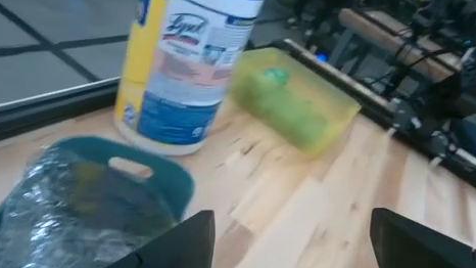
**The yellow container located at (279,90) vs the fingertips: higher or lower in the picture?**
higher

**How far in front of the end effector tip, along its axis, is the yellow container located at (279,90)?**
38.1 centimeters

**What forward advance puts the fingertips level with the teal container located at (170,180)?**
15.0 centimeters

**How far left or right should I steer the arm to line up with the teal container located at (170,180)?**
8.9 centimeters left

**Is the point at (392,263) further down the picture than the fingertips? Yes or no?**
yes

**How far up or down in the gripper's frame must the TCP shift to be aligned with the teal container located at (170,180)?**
5.0 centimeters down

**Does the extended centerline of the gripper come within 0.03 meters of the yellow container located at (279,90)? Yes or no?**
yes

